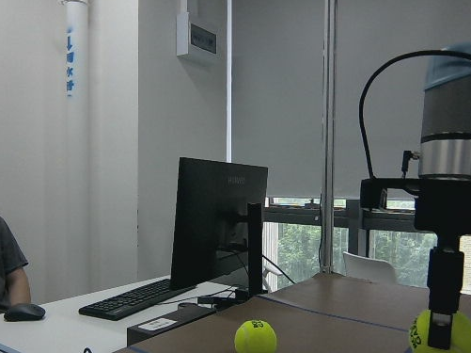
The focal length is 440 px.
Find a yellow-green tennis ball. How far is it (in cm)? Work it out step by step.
Location: (254, 336)
Opposite edges: (234, 341), (276, 341)
Size in the image = 276 - 234 = 42 px
Real size ≈ 6.8 cm
Depth = focal length * real size / size in the image = 440 * 6.8 / 42 = 71.2 cm
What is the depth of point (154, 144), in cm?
250.7
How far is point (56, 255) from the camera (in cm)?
261.7
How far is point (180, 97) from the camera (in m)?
2.670
